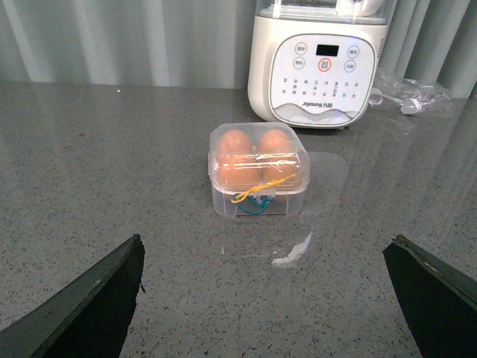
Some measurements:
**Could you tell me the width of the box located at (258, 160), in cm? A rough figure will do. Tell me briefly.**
Edge to edge, the box located at (258, 160) spans 10 cm.

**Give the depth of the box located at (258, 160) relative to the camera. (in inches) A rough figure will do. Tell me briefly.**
The box located at (258, 160) lies at roughly 11 in from the camera.

